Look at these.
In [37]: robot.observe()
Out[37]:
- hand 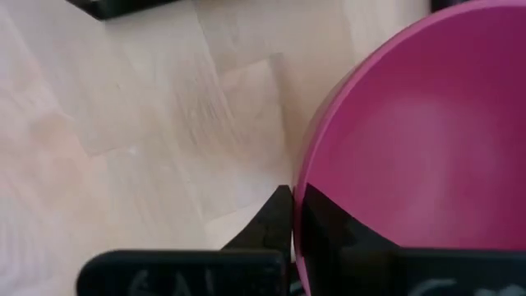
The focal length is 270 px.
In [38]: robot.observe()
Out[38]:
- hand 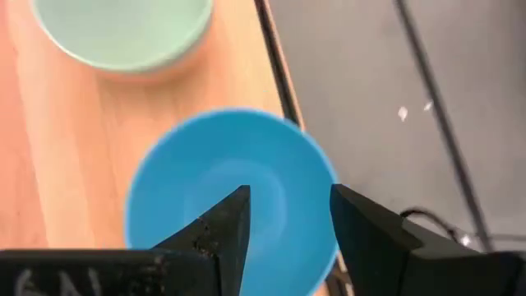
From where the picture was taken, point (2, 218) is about 28.9 cm away.
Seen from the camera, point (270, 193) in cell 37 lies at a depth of 19.5 cm.
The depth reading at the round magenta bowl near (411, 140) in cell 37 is 13.3 cm.
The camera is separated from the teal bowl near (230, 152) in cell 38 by 23.9 cm.
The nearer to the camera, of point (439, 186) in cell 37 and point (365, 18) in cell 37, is point (439, 186) in cell 37.
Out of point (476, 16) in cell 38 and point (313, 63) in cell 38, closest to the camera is point (313, 63) in cell 38.
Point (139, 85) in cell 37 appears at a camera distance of 16.3 cm.
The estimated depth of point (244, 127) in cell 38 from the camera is 22.1 cm.
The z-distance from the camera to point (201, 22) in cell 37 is 16.3 cm.
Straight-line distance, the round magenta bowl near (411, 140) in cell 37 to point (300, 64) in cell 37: 8.8 cm.
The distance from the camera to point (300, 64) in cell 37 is 18.2 cm.
